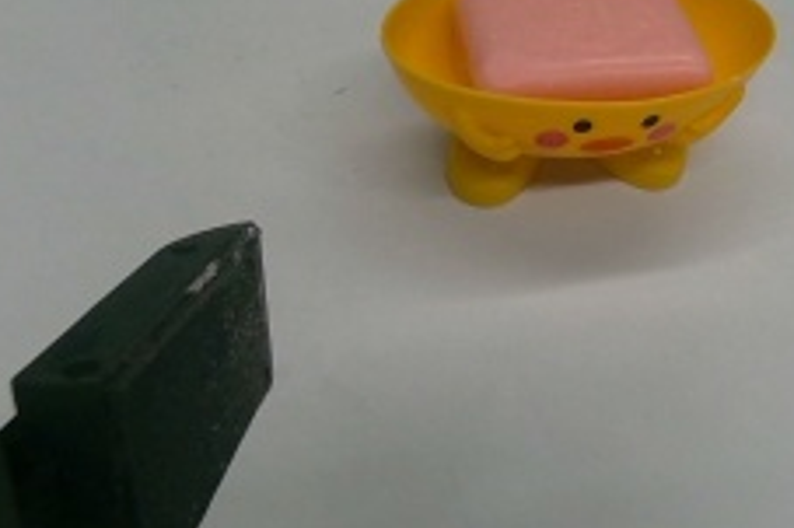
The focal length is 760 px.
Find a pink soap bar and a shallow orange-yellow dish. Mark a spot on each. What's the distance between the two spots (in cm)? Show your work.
Pink soap bar: at (592, 40), depth ≈ 23.4 cm
Shallow orange-yellow dish: at (634, 134), depth ≈ 23.0 cm
Gap in the image plane ≈ 3.2 cm
Depth gap = 23.4 - 23.0 = 0.4 cm
Straight-line distance = sqrt(gap in the image plane^2 + depth gap^2) = sqrt(3.2^2 + 0.4^2) = 3.2 cm
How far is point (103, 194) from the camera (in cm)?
25.2
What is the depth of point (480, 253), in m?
0.250
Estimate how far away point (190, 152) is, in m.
0.266
